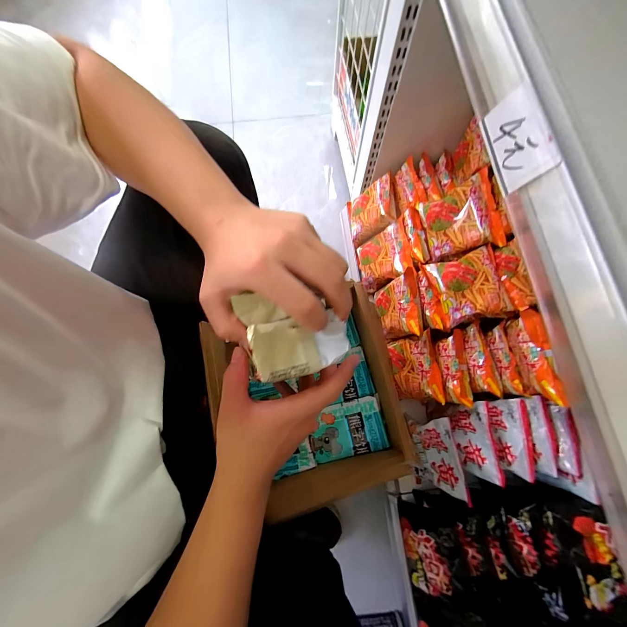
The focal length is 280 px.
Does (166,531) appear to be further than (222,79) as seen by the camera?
No

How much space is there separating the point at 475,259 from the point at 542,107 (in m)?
0.35

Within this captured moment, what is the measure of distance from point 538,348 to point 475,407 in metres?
0.15

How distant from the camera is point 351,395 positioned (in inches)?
18.75

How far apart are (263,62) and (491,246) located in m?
1.15

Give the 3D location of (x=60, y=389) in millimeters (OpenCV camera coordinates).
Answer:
(-213, 64, 235)

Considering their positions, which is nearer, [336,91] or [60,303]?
[60,303]

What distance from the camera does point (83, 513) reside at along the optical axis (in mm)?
233

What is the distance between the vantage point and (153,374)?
351 millimetres

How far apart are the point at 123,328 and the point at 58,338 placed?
72 millimetres

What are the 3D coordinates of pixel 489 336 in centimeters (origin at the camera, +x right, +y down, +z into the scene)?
(34.1, 4.5, 53.9)

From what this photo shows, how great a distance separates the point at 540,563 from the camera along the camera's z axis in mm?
444

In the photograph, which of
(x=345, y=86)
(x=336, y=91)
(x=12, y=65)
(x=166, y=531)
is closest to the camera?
(x=12, y=65)

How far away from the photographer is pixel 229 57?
1.11 meters

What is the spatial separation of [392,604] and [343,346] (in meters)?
0.72

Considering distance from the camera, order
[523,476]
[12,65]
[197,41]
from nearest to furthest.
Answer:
[12,65], [523,476], [197,41]

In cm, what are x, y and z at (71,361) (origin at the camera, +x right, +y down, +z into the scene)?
(-21.7, 4.3, 25.0)

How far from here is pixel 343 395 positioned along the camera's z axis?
47.7 centimetres

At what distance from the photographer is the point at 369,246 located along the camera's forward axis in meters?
0.65

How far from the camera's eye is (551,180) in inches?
7.66

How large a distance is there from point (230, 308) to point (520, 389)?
1.753 ft

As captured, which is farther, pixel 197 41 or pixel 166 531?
pixel 197 41

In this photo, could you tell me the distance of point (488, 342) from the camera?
1.768 ft
